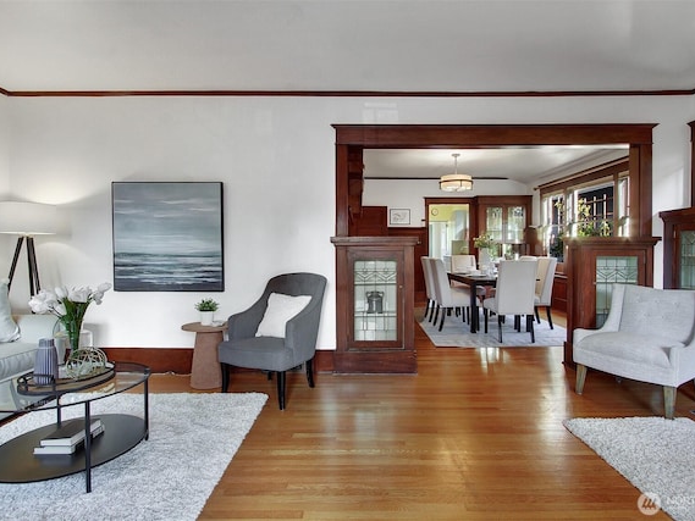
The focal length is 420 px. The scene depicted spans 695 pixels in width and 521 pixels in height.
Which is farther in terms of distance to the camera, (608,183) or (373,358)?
(608,183)

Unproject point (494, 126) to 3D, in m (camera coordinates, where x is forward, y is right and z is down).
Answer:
(3.85, 1.36, -1.24)

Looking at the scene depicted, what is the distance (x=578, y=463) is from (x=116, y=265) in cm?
393

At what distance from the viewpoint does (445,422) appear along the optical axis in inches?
109

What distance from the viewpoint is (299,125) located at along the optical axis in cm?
389

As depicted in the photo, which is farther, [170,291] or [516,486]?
[170,291]

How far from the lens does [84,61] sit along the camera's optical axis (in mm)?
3293

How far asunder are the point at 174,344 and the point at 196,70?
2424 mm

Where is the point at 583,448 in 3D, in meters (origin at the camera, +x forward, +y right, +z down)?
(2.39, 1.36, 1.09)

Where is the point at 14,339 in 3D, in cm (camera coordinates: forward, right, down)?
(312, -241, 58)

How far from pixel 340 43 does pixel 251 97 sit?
4.19 feet

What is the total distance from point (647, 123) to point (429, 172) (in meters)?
4.39

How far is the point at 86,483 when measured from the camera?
2.01 metres

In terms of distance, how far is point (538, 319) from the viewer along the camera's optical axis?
6133 mm

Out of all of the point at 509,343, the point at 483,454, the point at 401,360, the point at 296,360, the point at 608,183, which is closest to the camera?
the point at 483,454

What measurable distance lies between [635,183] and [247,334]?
378 centimetres

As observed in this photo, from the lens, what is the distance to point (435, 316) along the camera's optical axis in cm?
641

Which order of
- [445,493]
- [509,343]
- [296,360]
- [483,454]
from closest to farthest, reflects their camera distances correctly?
[445,493], [483,454], [296,360], [509,343]

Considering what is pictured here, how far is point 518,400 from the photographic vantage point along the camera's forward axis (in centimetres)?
314

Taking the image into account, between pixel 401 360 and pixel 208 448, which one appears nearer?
pixel 208 448

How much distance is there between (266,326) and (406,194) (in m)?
5.77

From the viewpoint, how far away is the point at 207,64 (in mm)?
3300

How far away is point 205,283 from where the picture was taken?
392 cm
